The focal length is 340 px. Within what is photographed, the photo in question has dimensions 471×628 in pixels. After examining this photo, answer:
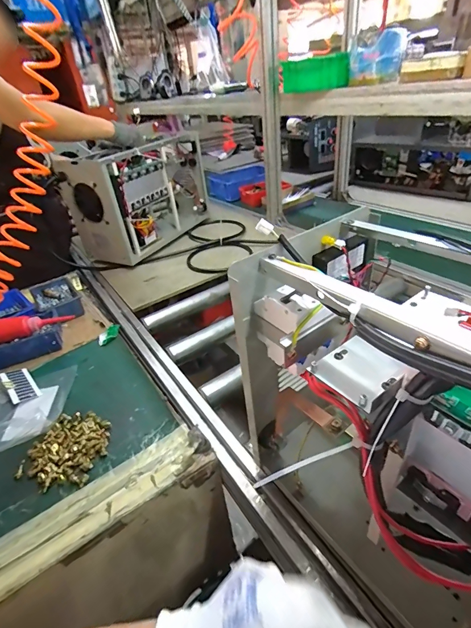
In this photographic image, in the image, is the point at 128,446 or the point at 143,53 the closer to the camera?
the point at 128,446

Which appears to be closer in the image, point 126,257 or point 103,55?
point 126,257

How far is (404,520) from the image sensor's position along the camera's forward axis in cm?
31.4

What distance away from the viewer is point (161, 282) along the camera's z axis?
0.98 m

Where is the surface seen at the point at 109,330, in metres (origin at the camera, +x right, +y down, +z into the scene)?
(-0.276, 0.036, 0.740)

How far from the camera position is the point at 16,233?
0.80 m

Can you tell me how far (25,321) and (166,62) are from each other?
2.19 m

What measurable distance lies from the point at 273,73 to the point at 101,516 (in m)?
1.18

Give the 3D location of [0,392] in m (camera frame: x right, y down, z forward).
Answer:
(-0.428, 0.144, 0.615)

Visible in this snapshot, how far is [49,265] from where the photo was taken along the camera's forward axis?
94.9cm

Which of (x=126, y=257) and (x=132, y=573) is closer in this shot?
(x=132, y=573)

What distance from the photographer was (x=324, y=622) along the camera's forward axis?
23.2cm

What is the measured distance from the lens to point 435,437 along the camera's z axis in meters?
0.42

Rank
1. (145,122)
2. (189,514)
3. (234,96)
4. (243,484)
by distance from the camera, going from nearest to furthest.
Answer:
(243,484) → (189,514) → (234,96) → (145,122)

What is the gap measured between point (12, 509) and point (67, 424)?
0.419 feet

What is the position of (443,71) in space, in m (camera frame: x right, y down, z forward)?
(0.431, -0.500, 0.697)

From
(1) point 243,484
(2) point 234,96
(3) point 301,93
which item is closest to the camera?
(1) point 243,484

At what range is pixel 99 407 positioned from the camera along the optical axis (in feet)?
1.88

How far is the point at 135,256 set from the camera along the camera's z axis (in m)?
1.11

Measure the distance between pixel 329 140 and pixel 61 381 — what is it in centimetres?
174.0

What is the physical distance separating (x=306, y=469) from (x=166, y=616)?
219mm

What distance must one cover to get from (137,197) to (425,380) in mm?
1064

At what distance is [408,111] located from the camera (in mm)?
767
